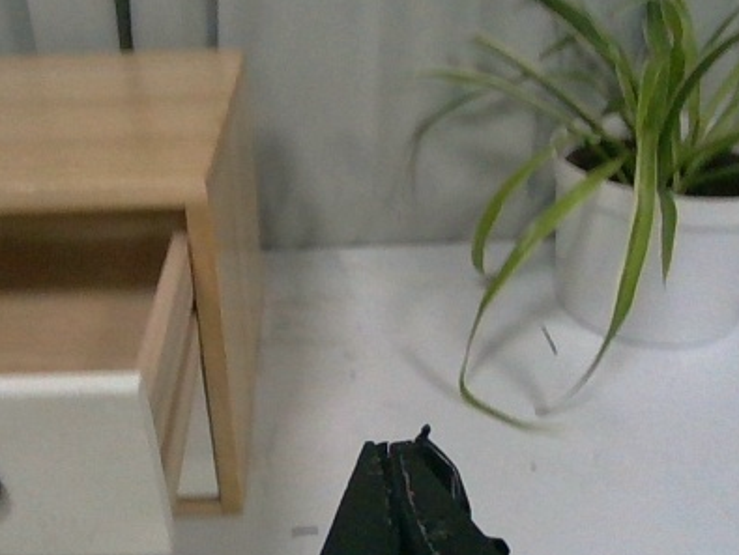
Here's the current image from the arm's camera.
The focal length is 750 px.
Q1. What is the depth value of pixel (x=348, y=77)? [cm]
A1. 62.9

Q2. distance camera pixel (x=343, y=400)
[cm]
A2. 53.0

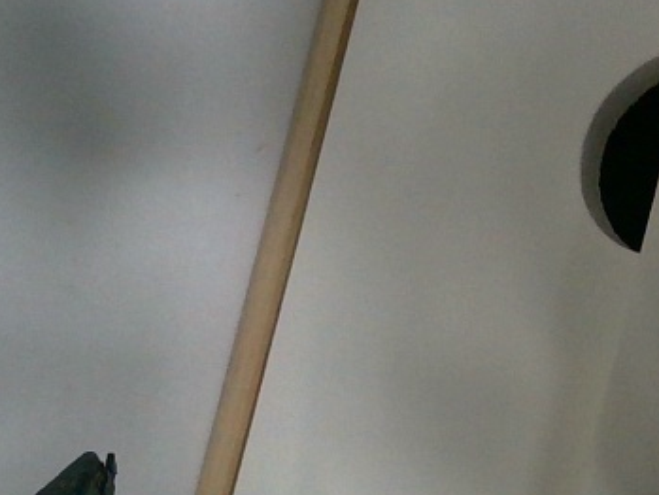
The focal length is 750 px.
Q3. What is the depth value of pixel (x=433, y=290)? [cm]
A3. 17.2

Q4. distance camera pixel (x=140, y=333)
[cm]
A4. 20.4

